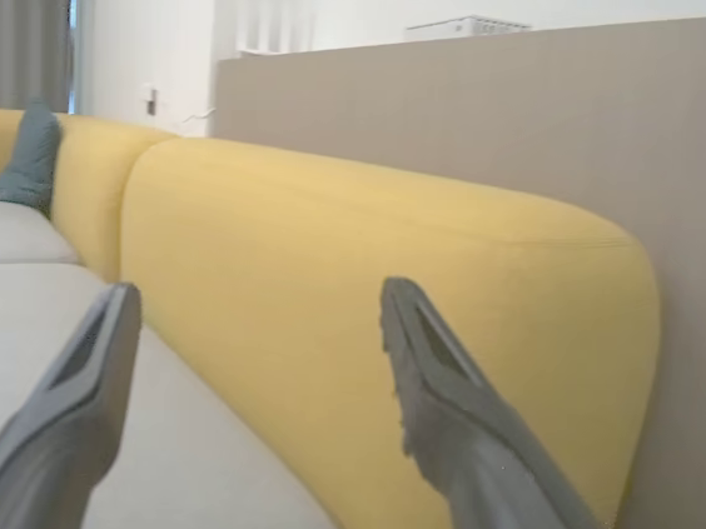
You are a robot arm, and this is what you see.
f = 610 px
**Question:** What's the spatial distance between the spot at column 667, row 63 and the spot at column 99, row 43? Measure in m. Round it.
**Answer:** Somewhere around 2.66 metres.

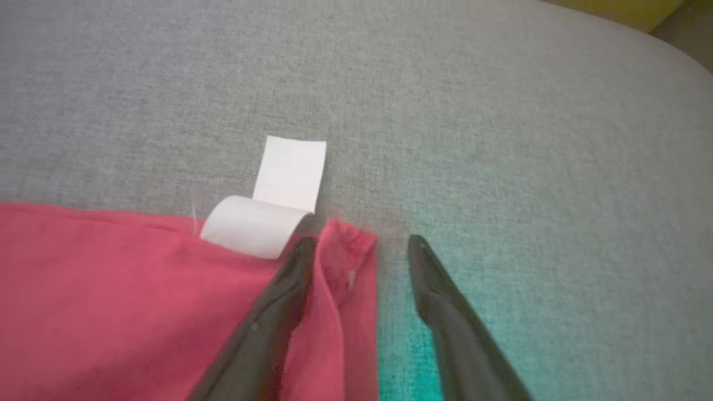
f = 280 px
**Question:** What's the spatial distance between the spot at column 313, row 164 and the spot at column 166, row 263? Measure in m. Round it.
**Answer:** Somewhere around 0.06 metres.

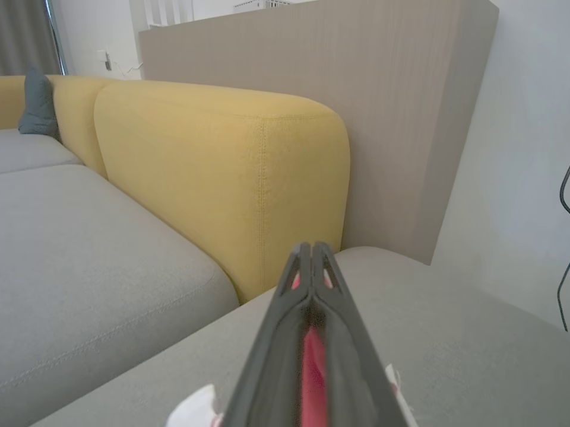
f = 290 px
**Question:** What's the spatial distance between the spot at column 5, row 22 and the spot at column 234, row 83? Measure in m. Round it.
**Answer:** Somewhere around 2.89 metres.

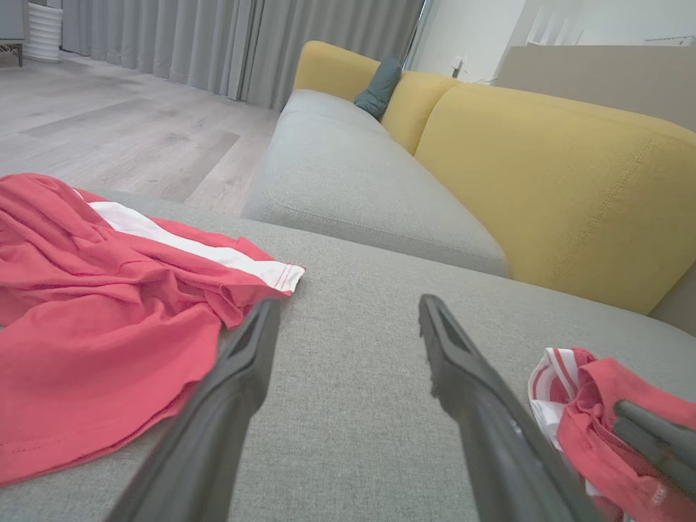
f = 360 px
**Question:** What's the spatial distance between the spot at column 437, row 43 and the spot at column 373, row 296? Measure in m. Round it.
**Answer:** Somewhere around 2.95 metres.

